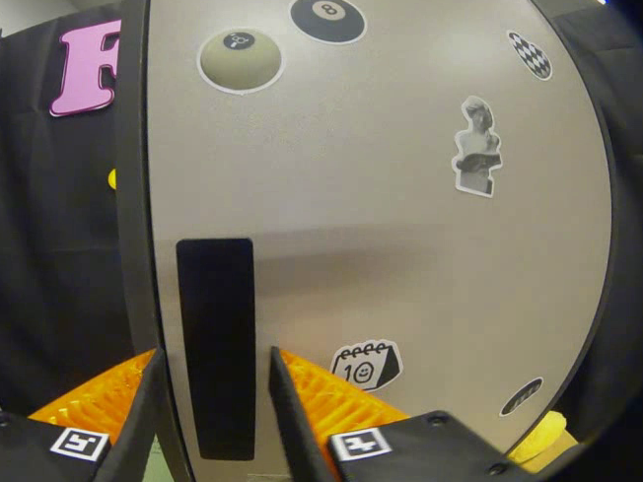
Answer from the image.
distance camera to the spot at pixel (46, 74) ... 42 centimeters
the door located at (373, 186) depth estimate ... 15 centimeters
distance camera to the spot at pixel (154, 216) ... 12 centimeters
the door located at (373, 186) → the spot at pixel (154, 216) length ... 10 centimeters
